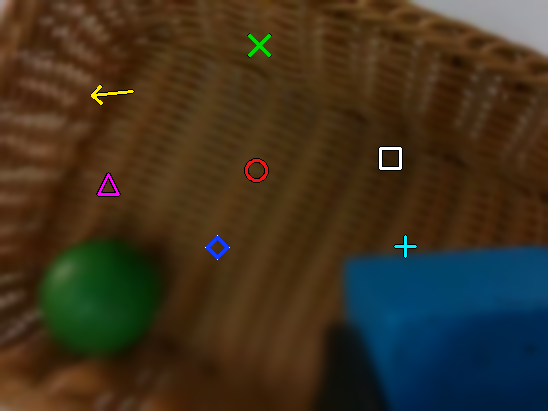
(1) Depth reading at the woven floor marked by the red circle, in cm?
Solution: 23.4 centimetres
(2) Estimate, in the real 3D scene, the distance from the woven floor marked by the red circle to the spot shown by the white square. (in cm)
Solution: 5.9 centimetres
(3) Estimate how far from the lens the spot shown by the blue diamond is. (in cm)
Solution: 22.8 centimetres
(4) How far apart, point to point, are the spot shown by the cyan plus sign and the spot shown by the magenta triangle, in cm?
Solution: 13.2 centimetres
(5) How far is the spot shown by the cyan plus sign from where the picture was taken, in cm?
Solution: 21.8 centimetres
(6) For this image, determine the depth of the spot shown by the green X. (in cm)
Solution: 23.1 centimetres
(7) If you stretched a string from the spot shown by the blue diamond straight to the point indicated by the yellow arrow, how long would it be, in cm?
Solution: 8.9 centimetres
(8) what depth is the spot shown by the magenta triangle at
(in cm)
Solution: 23.3 centimetres
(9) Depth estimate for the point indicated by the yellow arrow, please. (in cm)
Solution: 23.5 centimetres
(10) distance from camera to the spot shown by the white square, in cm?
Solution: 22.8 centimetres
